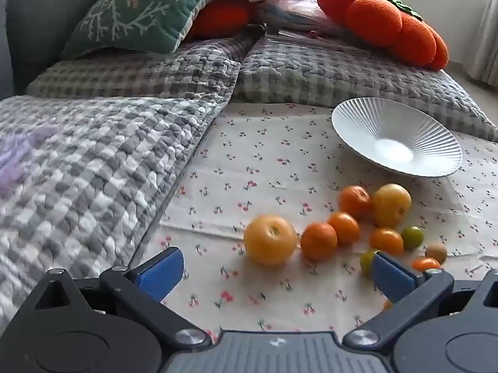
Give your best guess for how wide the smooth round orange fruit located at (269, 235) is. I need it in centimetres. Use a full sentence.
Answer:
In reality, the smooth round orange fruit located at (269, 235) is 5.1 cm wide.
Between the grey checked quilt located at (280, 70) and the smooth round orange fruit located at (269, 235), which is nearer the lens? Use a full sentence.
Answer:
Looking at the smooth round orange fruit located at (269, 235) and the grey checked quilt located at (280, 70), what sits nearer the lens is the smooth round orange fruit.
how far the white ribbed plate located at (398, 138) from the grey checked quilt located at (280, 70)
I need it in centimetres. Use a full sentence.
Answer:
The grey checked quilt located at (280, 70) lies at a distance from the white ribbed plate located at (398, 138) of about 24.0 cm.
Give the depth of the white ribbed plate relative to the camera. I need it in centimetres. Use a full sentence.
Answer:
The estimated depth of the white ribbed plate from the camera is 45.9 cm.
